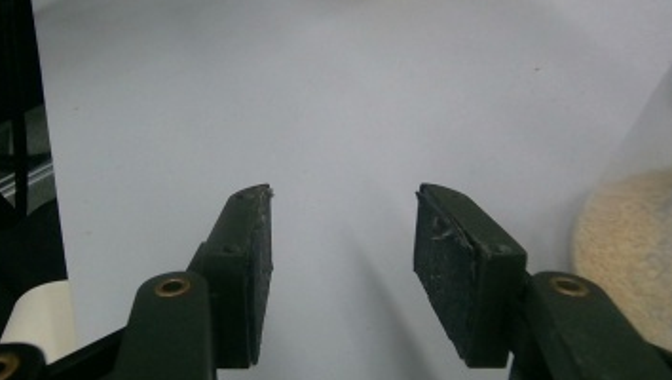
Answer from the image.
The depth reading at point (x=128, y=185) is 8.0 inches.
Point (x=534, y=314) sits 2.7 inches from the camera.
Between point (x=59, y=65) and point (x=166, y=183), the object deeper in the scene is point (x=59, y=65).
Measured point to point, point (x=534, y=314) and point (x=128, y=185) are 7.6 inches apart.
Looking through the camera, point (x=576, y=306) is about 2.6 inches away.
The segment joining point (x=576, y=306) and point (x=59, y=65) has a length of 12.8 inches.
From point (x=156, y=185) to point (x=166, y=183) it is 0.2 inches.
